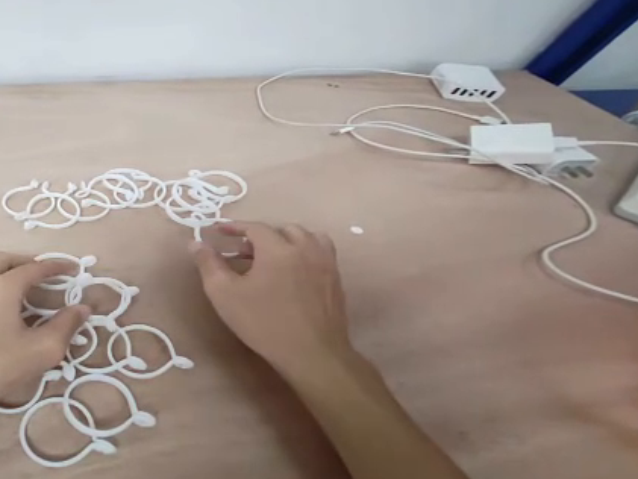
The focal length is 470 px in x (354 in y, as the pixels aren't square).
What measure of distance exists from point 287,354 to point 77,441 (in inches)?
5.24

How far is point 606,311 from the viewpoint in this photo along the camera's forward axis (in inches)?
19.76

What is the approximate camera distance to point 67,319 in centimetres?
26.0

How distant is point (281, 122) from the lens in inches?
22.38

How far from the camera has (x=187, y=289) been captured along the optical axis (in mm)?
367

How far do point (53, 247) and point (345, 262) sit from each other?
0.231m

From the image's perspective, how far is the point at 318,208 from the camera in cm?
48.3

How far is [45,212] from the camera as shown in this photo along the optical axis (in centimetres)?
35.2

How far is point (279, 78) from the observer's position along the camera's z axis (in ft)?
2.103

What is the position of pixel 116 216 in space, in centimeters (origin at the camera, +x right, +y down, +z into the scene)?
(-14.9, -2.1, 38.4)

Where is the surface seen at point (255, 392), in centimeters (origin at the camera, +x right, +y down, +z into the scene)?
(-3.7, 12.5, 33.4)

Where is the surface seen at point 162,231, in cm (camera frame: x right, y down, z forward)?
(-11.2, -0.5, 39.5)

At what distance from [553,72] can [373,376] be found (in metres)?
0.667

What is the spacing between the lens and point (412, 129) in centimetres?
62.6

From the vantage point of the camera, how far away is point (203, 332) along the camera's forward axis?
0.349 m
